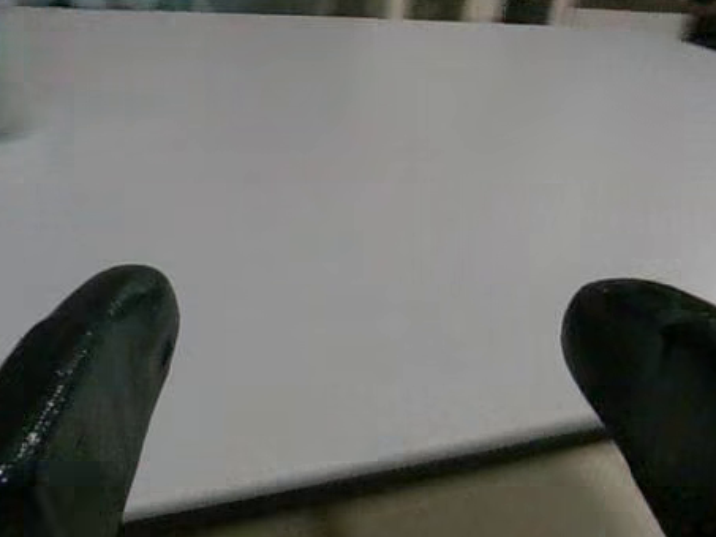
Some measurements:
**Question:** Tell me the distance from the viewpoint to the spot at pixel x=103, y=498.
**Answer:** About 7.2 cm.

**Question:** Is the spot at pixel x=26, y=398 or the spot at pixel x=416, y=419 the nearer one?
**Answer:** The spot at pixel x=26, y=398 is closer to the camera.

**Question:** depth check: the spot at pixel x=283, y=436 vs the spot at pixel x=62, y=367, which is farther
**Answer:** The spot at pixel x=283, y=436.

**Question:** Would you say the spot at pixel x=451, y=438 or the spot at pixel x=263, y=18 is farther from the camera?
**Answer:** The spot at pixel x=263, y=18.

